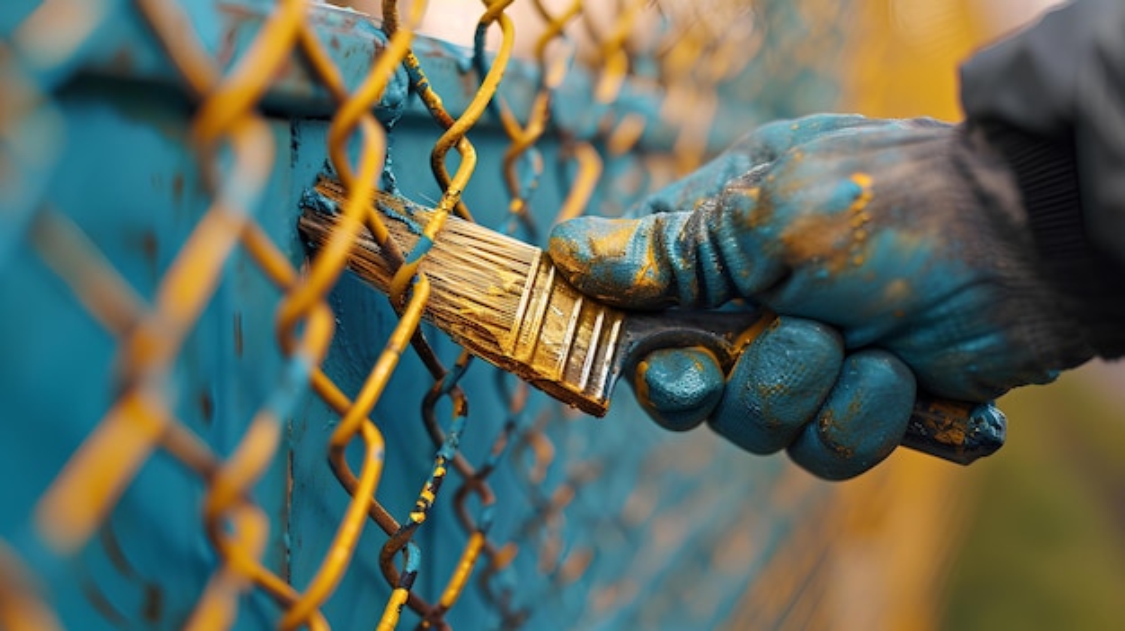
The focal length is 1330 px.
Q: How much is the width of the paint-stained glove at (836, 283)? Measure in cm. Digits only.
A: 12.1
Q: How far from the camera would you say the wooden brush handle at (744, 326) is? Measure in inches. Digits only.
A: 14.6
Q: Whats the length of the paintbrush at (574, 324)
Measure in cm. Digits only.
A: 19.5
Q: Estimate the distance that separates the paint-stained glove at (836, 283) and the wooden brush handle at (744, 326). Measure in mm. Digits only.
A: 40
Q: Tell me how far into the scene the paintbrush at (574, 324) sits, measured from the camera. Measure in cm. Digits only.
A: 35.9
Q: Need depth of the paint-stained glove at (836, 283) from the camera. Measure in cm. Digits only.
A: 33.7
